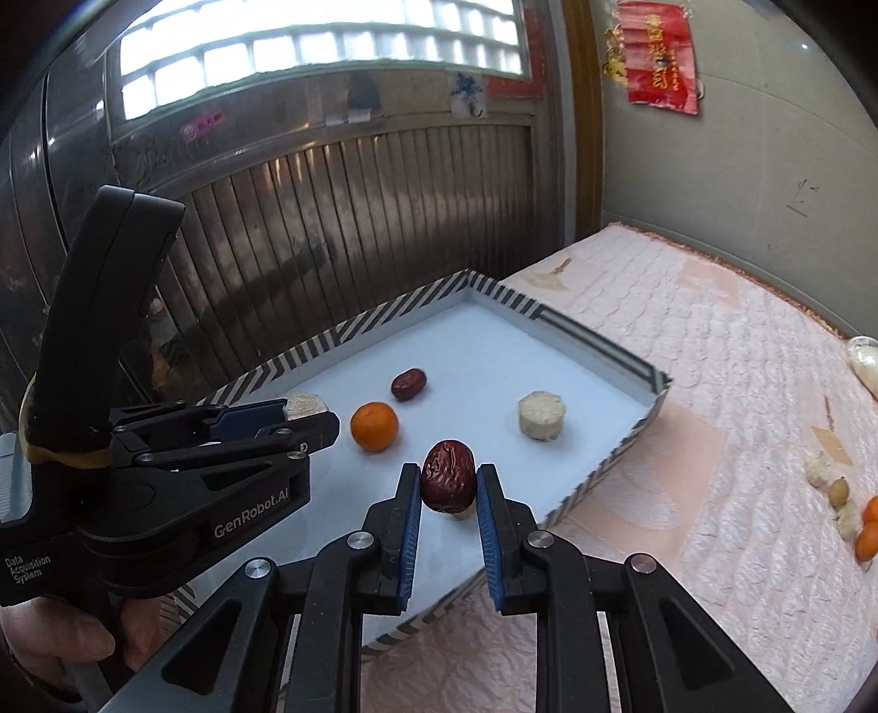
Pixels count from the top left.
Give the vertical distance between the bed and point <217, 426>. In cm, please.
8.3 centimetres

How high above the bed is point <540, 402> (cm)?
2.2 centimetres

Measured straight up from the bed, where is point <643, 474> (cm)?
0.0 centimetres

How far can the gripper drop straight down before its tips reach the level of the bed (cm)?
6.4 centimetres

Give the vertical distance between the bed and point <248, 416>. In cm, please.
7.3 centimetres

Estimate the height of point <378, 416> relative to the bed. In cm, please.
2.8 centimetres

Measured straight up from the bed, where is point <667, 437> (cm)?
0.0 centimetres

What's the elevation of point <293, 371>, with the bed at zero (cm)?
2.0 centimetres

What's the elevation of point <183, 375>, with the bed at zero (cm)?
2.2 centimetres

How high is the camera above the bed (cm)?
17.9 centimetres

